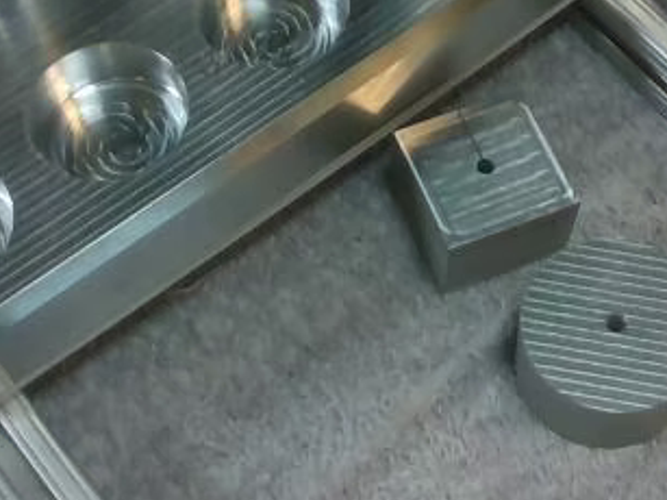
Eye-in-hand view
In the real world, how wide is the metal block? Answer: That'd be about 0.043 m.
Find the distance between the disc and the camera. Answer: I'd say 0.340 m.
